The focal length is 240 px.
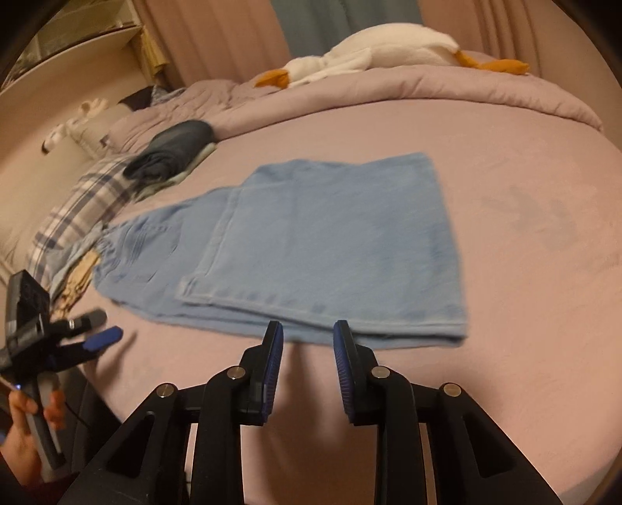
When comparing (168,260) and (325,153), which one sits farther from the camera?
(325,153)

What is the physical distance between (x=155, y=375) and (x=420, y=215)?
0.243 m

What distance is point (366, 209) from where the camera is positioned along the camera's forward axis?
0.194 m

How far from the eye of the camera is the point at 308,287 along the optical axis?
0.158m

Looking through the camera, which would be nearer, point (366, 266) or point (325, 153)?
point (366, 266)

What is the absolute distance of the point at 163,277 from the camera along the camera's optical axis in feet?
0.715

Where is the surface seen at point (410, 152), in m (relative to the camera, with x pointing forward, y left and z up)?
(0.248, -0.120, 0.136)

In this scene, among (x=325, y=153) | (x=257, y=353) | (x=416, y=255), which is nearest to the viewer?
(x=257, y=353)

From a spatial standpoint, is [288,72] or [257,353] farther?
[288,72]

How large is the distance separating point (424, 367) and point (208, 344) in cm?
13.9

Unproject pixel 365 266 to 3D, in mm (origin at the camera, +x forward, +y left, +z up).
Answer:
(157, -37, 0)

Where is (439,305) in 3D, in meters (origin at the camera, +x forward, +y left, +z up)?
(0.121, -0.073, -0.022)

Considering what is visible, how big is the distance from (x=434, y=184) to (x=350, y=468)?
0.224 meters

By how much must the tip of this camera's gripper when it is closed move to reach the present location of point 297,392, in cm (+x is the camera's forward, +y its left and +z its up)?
(-1.2, 0.8, -3.1)

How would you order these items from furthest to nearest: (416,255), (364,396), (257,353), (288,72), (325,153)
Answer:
(288,72), (325,153), (416,255), (257,353), (364,396)

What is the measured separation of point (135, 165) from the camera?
0.449 m

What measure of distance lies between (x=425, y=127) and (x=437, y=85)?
242 mm

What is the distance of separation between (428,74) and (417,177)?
0.429 meters

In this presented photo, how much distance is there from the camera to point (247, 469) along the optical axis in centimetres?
9.1

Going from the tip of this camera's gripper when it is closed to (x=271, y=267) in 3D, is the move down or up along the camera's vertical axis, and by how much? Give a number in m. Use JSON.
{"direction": "up", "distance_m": 0.035}

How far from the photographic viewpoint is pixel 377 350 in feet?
0.395

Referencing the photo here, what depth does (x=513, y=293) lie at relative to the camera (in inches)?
4.31

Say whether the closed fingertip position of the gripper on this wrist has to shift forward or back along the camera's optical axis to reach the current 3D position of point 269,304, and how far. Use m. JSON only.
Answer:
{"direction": "forward", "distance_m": 0.027}

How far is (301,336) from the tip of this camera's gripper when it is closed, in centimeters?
1.3

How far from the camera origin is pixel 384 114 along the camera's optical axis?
1.223 ft

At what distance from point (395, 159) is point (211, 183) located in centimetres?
29.3

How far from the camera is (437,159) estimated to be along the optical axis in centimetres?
22.5
